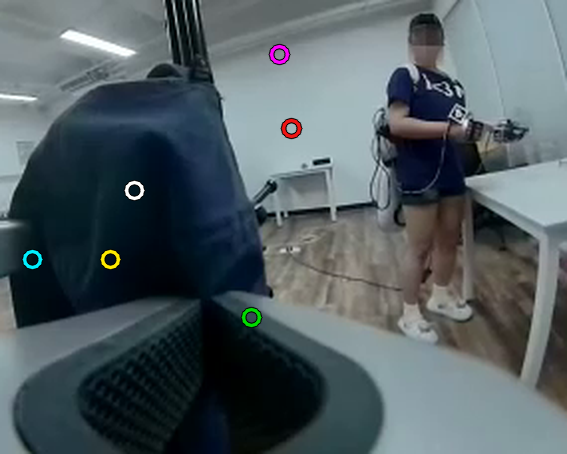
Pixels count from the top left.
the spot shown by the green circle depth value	0.080 m
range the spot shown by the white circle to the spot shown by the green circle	0.050 m
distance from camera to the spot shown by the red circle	4.341 m
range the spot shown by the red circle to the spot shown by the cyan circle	4.488 m
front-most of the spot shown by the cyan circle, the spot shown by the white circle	the spot shown by the white circle
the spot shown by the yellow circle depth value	0.090 m
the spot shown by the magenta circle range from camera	4.079 m
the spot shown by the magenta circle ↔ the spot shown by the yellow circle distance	4.752 m
